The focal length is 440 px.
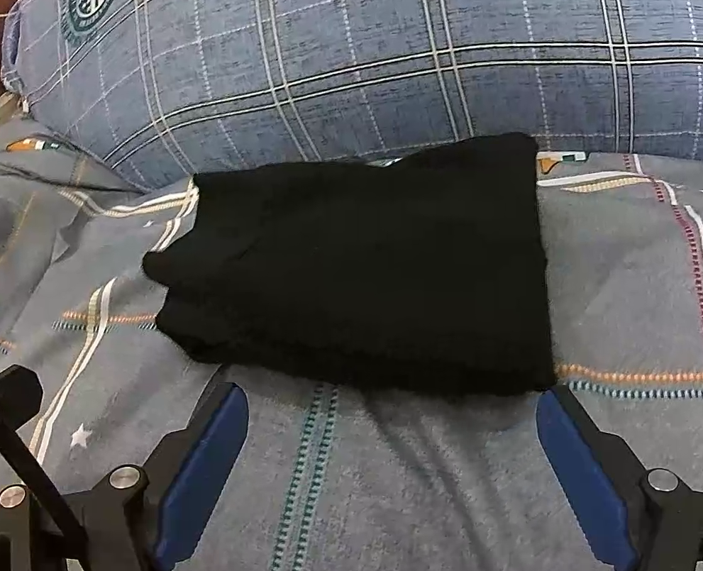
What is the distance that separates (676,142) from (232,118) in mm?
444

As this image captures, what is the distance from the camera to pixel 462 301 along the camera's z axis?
18.0cm

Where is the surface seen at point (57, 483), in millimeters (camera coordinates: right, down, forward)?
(-191, 127, 213)

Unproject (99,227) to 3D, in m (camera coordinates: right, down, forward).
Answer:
(-0.299, -0.065, 0.451)

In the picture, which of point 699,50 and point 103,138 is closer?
point 699,50

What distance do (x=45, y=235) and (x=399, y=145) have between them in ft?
1.360

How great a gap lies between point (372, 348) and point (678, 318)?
0.174m

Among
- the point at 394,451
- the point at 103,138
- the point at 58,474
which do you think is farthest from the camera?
the point at 103,138

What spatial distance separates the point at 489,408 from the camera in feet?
0.632

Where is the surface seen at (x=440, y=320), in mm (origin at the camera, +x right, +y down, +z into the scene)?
(37, 15, 179)

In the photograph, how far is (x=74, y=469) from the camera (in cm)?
21.7

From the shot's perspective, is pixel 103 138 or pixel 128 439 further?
pixel 103 138

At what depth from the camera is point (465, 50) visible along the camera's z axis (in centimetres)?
32.9

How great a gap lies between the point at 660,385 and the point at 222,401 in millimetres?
200

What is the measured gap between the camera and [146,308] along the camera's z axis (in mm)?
313

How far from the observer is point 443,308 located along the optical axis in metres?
0.181

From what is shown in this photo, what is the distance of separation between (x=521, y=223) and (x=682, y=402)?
12.4cm

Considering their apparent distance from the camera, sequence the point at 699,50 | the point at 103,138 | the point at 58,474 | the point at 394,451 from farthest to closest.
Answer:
the point at 103,138 → the point at 699,50 → the point at 58,474 → the point at 394,451

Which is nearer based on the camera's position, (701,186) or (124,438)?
(124,438)

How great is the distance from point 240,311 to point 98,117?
431mm

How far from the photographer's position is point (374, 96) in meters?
0.374

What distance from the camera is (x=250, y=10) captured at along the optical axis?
357 millimetres

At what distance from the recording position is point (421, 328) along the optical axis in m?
0.179
